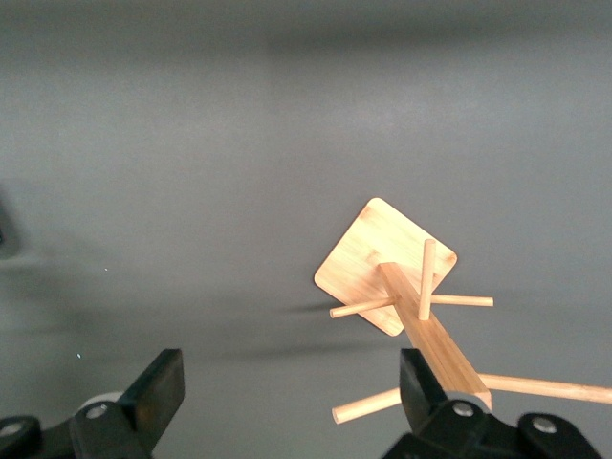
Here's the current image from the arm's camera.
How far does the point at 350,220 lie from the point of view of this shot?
554 millimetres
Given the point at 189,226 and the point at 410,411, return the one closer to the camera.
the point at 410,411
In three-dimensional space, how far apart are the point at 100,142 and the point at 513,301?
670 millimetres
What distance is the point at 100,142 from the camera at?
550 millimetres
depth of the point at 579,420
588 millimetres
